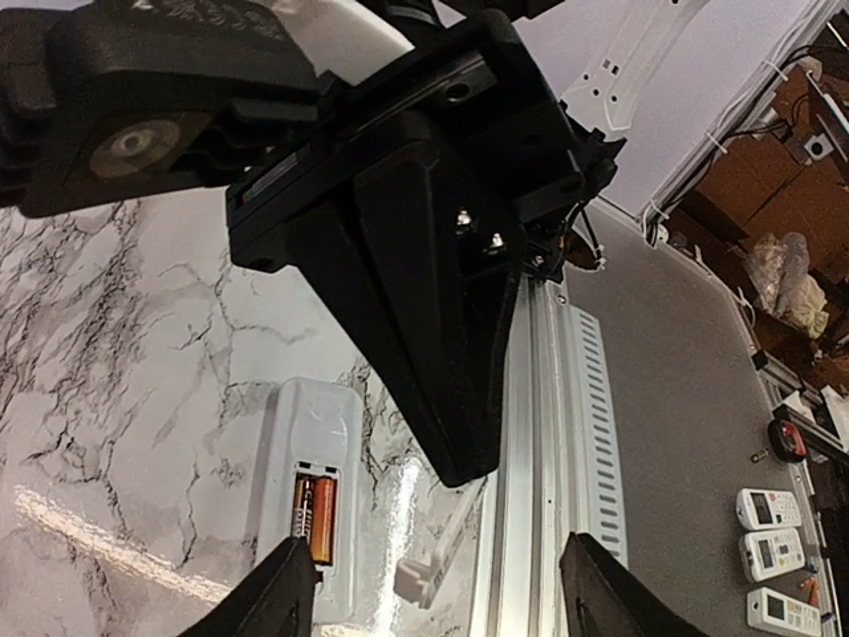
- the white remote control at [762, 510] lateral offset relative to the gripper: 13.2 inches right
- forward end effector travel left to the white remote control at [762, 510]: 7.1 inches
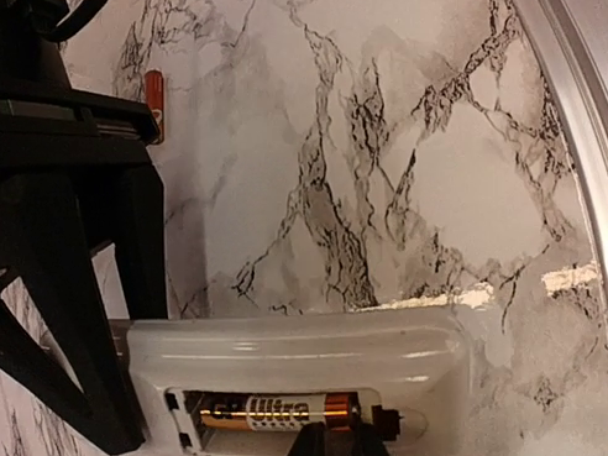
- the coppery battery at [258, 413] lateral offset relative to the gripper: 0.8 inches left
